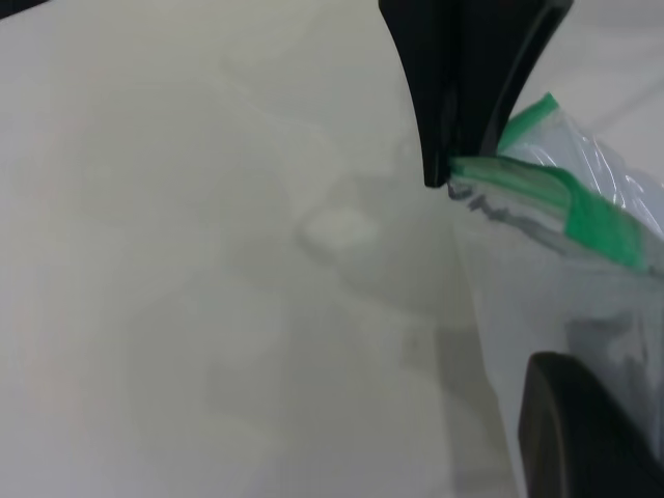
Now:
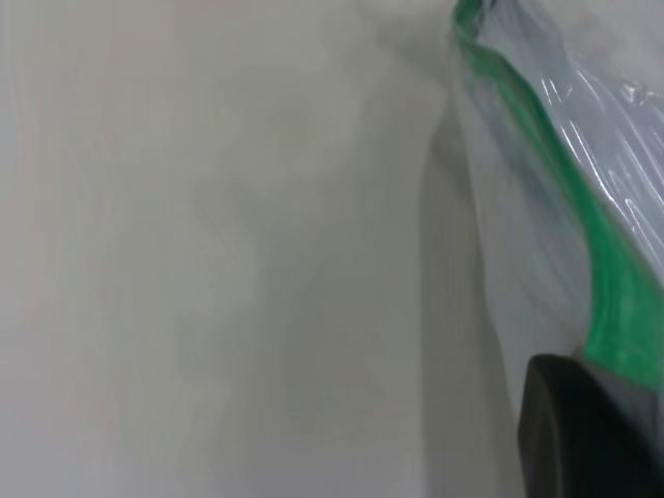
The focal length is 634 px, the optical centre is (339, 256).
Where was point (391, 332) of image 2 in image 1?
[426, 467]
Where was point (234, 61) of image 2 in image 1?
[254, 183]
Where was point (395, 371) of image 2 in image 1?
out of view
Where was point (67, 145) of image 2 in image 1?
[94, 278]
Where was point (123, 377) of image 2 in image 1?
out of view
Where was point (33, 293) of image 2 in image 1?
[63, 436]
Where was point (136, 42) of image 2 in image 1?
[158, 169]
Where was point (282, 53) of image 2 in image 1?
[300, 172]
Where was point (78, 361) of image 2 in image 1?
out of view
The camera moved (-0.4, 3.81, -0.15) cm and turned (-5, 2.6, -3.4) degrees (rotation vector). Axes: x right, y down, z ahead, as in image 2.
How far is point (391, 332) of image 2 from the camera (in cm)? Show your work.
Same point in image 1: (426, 467)
Lens distortion: small
Corrected for the turn = (426, 467) rotated by (5, -2.6, 3.4) degrees = (384, 410)
Shift in y = 410 - 332 = 78 px
Pixels from centre = 410 - 256 = 154 px
Depth = (focal length · move down - pixels from centre · move ahead) / shift = (634 · 3.81 - 154 · (-0.15)) / 78 = (2415.54 - (-23.1)) / 78 = 2438.64 / 78 = 31.3 cm
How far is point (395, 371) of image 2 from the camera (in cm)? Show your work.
Same point in image 1: out of view, so can't triangulate
Estimated depth ≈ 30.7 cm
